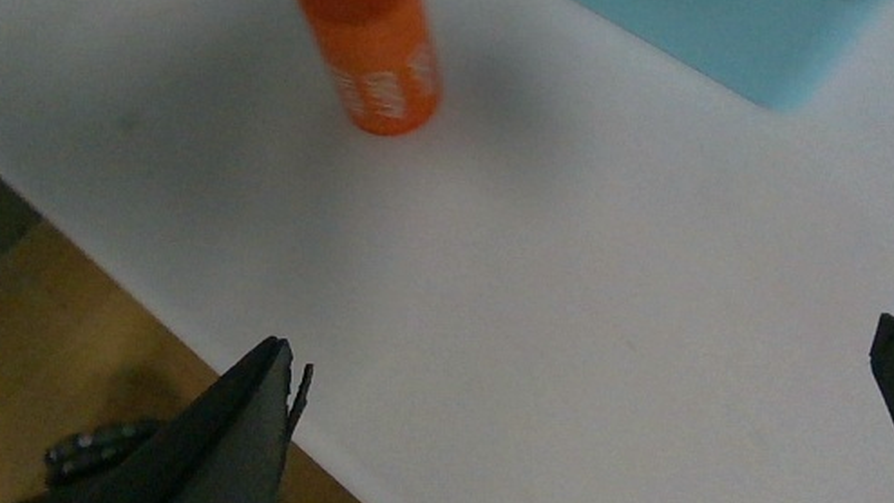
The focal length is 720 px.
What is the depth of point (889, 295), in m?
0.288
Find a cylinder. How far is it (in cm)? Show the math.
Location: (371, 35)
Edges: (319, 46), (427, 21)
Apparent size = sqrt((427 - 319)**2 + (46 - 21)**2) = 111 px
Actual size ~ 4.2 cm
Distance from the camera = focal length * actual size / apparent size = 720 * 4.2 / 111 = 27.2 cm
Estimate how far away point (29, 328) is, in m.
1.118
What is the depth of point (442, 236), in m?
0.306
